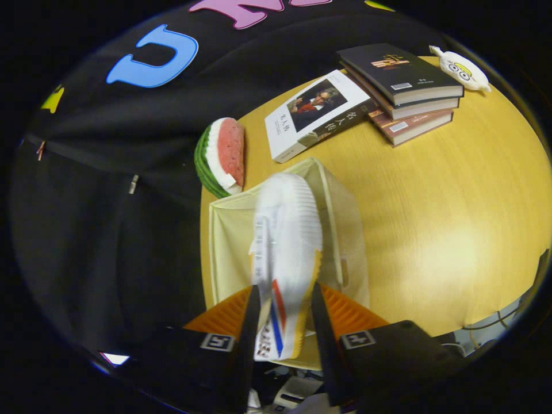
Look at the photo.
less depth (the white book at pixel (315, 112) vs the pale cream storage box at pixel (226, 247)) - The pale cream storage box.
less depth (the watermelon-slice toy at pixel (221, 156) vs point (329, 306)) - Point (329, 306).
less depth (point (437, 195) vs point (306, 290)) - Point (306, 290).
